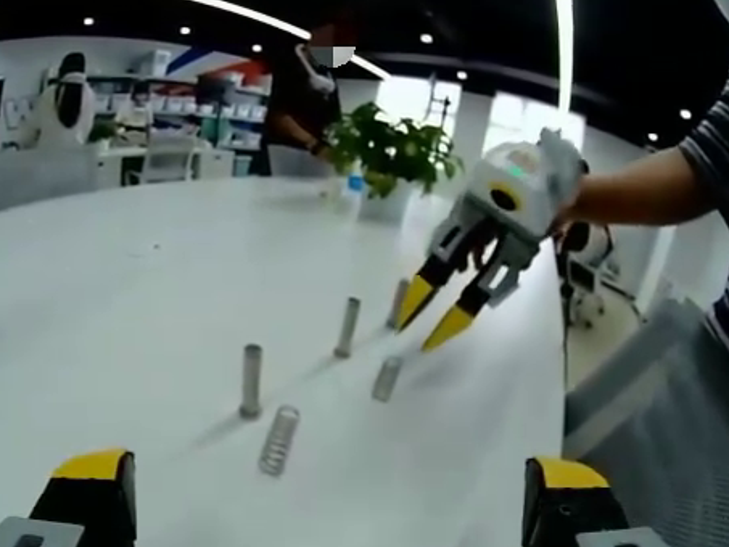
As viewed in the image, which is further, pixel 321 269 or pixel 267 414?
pixel 321 269

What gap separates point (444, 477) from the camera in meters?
0.200

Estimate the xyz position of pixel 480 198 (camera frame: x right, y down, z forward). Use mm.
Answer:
(92, -60, 255)

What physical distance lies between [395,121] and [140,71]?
462.4 cm

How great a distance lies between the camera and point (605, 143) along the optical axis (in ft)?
12.149

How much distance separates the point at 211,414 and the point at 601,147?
5341mm

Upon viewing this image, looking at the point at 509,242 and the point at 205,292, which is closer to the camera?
the point at 509,242

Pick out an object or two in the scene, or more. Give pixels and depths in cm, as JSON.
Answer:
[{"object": "potted plant", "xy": [382, 150], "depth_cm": 89.7}, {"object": "person", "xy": [311, 97], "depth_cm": 139.6}]

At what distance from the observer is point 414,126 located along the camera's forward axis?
0.881m

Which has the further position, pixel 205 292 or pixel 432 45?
pixel 432 45

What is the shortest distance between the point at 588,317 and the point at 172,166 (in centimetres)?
423.7

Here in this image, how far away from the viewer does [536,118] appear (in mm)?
4212

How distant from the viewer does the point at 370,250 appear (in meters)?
0.652

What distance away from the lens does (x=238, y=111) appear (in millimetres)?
4198

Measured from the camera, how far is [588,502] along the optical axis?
0.211 ft

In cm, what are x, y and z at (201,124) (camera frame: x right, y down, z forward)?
(-191.8, -184.9, 352.0)

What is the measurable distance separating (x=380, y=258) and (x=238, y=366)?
0.395 metres

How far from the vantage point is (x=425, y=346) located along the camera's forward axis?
0.272 m
